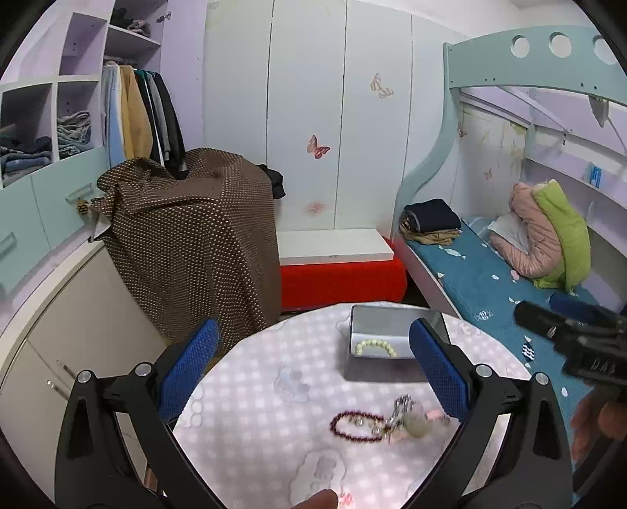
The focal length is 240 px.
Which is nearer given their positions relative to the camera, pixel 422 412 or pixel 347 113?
pixel 422 412

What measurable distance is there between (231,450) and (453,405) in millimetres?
280

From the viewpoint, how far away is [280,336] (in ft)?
1.236

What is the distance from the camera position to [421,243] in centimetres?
122.1

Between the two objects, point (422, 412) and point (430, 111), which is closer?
point (422, 412)

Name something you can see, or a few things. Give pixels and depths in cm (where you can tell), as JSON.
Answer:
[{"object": "dark red bead bracelet", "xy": [354, 426]}, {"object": "pale stone pendant", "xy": [417, 429], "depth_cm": 22.3}, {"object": "grey metal box", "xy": [354, 321]}, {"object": "silver chain", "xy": [401, 407]}, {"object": "pale green bead bracelet", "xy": [375, 343]}]

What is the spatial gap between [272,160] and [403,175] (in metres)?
0.765

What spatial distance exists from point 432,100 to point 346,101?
1.735 ft

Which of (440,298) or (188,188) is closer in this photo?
(188,188)

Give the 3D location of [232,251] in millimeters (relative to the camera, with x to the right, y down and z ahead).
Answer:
(-219, -1, 618)

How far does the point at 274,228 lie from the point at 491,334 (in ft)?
3.203

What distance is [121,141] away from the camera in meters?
0.592

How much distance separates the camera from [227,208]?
0.604 metres

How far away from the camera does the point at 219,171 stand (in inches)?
30.98

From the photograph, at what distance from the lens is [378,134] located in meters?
1.195

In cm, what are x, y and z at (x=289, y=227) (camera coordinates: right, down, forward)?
(-14.8, -14.8, 144.1)

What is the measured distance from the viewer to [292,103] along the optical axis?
1.081m

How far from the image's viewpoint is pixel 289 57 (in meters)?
0.944
